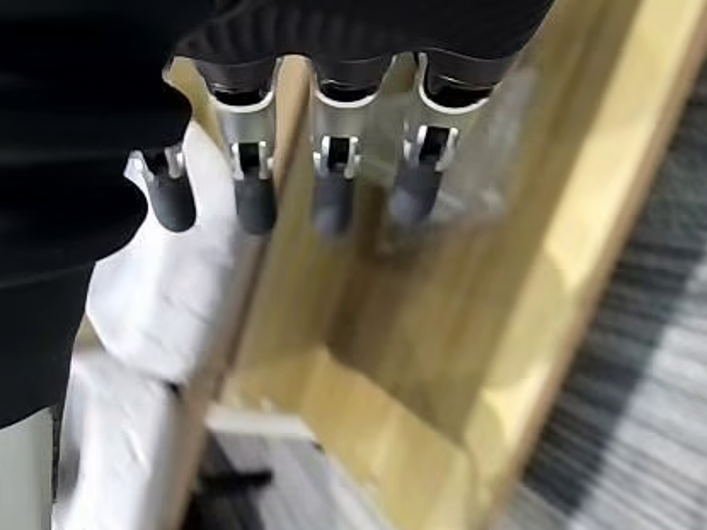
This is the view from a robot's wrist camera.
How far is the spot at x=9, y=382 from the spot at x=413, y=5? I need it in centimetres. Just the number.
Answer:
6.7
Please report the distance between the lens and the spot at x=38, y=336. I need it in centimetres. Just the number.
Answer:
5.8
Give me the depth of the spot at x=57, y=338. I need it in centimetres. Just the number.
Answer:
6.1
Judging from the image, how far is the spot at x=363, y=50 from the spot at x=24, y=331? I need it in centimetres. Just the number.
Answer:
5.8
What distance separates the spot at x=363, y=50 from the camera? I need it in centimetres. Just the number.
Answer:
8.0
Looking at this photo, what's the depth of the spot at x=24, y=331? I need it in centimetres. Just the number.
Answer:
5.6
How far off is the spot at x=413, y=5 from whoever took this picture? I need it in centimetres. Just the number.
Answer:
7.3
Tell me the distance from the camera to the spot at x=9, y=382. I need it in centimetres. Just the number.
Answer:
5.7
